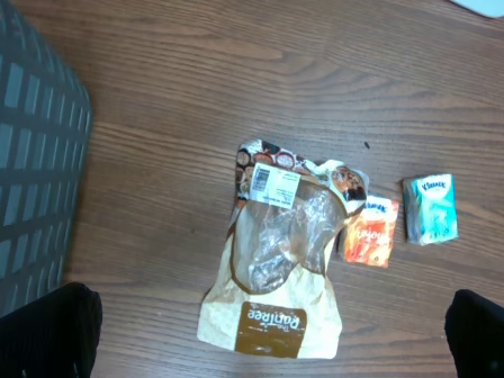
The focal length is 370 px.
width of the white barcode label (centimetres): 4.7
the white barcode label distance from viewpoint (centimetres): 37.9
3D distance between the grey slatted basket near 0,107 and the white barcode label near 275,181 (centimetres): 23.8
